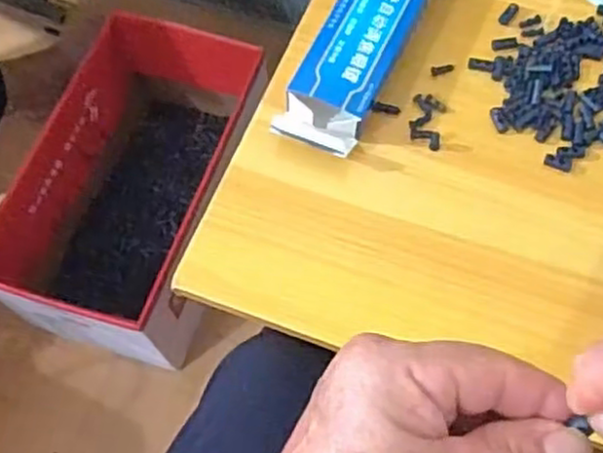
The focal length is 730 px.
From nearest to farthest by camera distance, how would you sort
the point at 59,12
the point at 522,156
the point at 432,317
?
the point at 432,317 → the point at 522,156 → the point at 59,12

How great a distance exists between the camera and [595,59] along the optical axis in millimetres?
507

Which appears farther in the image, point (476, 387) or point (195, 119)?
point (195, 119)

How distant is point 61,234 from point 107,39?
0.254m

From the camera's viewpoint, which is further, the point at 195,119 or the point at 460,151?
the point at 195,119

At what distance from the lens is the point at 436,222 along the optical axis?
474 mm

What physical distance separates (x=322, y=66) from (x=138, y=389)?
2.053ft

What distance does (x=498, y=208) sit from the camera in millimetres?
472

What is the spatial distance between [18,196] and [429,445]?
740 mm

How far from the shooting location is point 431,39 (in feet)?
1.731

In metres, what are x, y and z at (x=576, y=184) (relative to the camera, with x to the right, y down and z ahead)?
(0.184, -0.028, 0.475)

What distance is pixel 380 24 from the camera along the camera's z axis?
0.497m

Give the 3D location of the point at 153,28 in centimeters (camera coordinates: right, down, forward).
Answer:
(-19.4, -26.1, 96.0)

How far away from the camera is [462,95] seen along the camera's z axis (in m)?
0.505

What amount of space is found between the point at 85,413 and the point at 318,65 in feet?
2.157

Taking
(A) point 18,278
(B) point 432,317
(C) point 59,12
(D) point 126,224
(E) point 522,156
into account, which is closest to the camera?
(B) point 432,317

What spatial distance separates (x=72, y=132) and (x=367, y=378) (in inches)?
30.39

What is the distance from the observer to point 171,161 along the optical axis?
3.333 feet

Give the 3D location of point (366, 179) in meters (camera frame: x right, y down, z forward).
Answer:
(0.044, -0.032, 0.490)

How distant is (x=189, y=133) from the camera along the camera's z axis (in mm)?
1020

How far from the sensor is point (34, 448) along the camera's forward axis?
0.950 meters

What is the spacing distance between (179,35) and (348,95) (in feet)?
1.846
